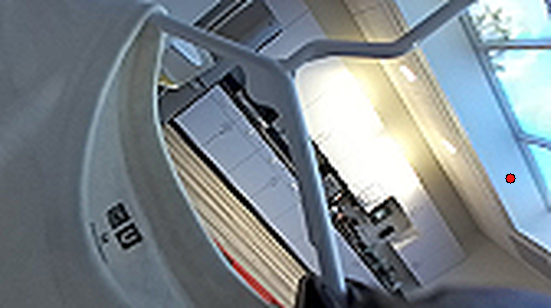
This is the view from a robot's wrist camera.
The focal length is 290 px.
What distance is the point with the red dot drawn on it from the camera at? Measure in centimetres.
445 cm
